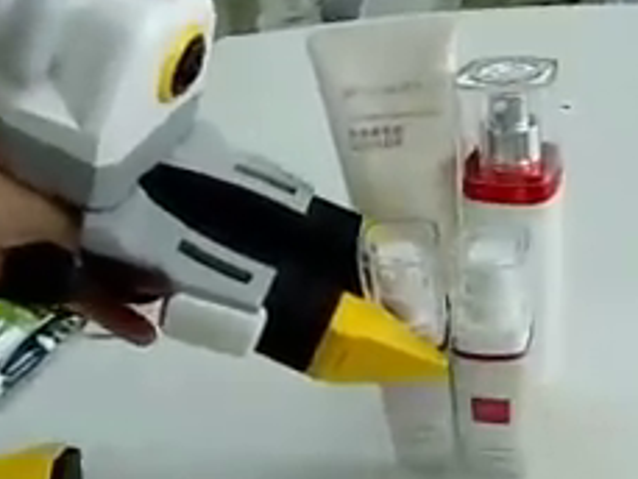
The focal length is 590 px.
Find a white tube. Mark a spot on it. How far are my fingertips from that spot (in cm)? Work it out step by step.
Where the fingertips would meet: pixel (447, 432), depth ≈ 12.8 cm
White tube: pixel (383, 68), depth ≈ 22.7 cm
Ahead = object depth - fingertip depth = 22.7 - 12.8 = 9.9 cm
Right of the fingertips ≈ -1.7 cm
Down from the fingertips ≈ -10.4 cm
Distance = √(ahead² + right² + down²) = √(9.9² + (-1.7)² + (-10.4)²) = 14.5 cm
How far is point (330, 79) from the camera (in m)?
0.232
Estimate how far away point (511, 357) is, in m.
0.200
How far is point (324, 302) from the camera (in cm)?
18.5
